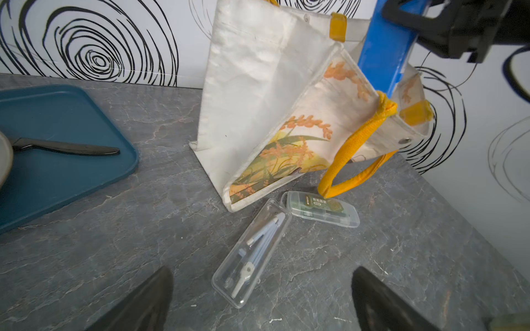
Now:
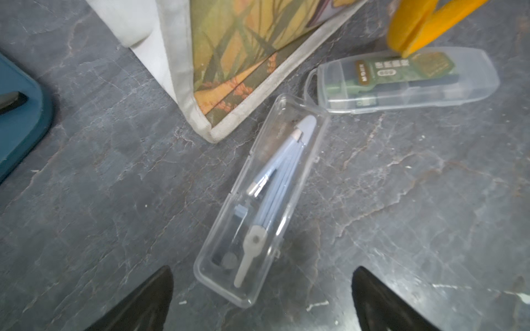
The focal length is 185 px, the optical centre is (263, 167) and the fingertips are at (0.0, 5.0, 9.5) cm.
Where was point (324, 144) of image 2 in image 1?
[287, 229]
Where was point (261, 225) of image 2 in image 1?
[252, 262]
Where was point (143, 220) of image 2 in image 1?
[178, 246]
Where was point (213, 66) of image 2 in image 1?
[247, 177]
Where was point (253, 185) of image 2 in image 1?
[251, 239]
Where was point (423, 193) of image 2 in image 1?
[331, 266]
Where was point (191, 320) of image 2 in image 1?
[196, 318]
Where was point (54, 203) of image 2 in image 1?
[117, 220]
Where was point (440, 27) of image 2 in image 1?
[336, 192]
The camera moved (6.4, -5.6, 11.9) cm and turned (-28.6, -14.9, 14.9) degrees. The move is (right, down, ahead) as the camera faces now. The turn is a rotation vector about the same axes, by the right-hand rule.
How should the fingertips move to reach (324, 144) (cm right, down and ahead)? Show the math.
Same point in image 1: (287, 229)
Lens distortion: small, but non-square pixels can throw off triangulation
Depth: about 15.0 cm
Right of the camera: about 5.0 cm
Down from the camera: about -1.7 cm
From the fingertips = (right, down, depth) - fingertips = (5.0, -1.7, 15.0) - (0.0, 5.0, 9.5) = (5.0, -6.7, 5.5) cm
Would the fingertips close on that exact spot? no
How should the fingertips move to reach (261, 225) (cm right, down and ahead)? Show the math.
Same point in image 1: (252, 262)
Lens distortion: small, but non-square pixels can throw off triangulation
Depth: about 12.9 cm
Right of the camera: about -0.2 cm
Down from the camera: about 3.8 cm
From the fingertips = (right, down, depth) - fingertips = (-0.2, 3.8, 12.9) - (0.0, 5.0, 9.5) = (-0.2, -1.2, 3.4) cm
Would the fingertips close on that exact spot? no
